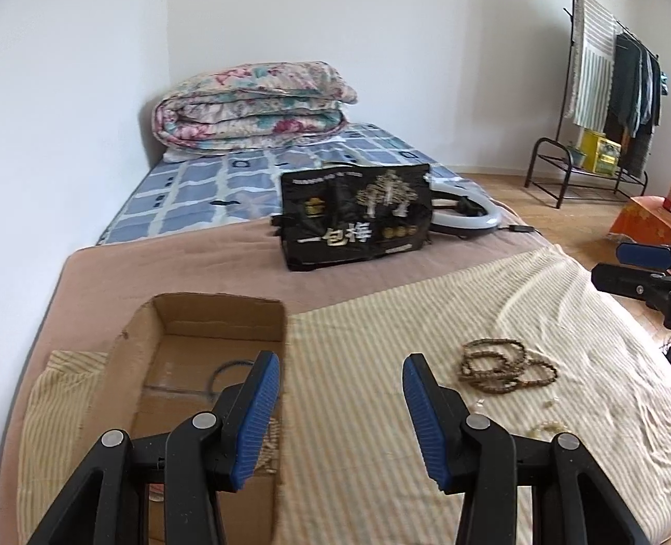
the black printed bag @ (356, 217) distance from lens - 0.462 m
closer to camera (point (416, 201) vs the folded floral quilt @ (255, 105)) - Point (416, 201)
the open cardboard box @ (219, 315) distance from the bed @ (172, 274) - 0.181 m
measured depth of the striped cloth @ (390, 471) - 0.238 m
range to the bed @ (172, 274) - 0.457 m
